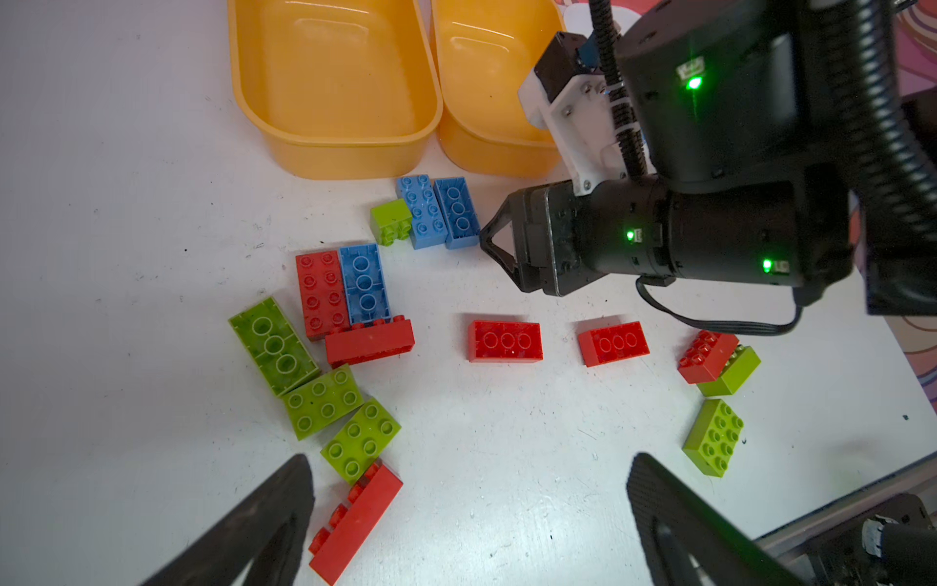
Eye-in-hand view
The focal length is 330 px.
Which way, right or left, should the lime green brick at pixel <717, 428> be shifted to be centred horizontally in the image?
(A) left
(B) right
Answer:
(A) left
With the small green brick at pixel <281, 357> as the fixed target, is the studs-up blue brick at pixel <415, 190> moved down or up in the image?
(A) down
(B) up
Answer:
(A) down
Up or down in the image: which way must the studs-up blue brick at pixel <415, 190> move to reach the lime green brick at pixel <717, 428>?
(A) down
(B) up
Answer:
(A) down
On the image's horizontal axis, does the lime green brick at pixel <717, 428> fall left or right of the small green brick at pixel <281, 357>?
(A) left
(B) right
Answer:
(B) right
